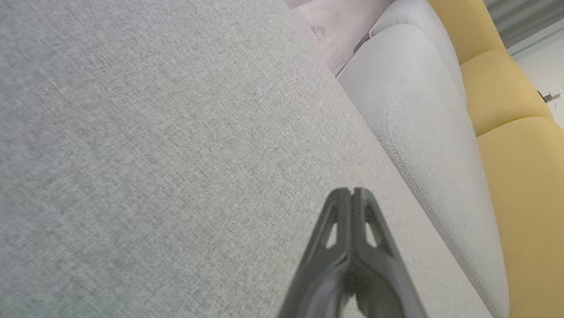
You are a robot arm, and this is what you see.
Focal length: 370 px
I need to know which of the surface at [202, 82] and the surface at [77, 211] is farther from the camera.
The surface at [202, 82].

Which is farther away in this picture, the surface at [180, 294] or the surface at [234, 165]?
The surface at [234, 165].

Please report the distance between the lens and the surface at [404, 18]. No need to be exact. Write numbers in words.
One hundred sixty-three centimetres.

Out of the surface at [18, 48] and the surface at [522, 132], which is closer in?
The surface at [18, 48].

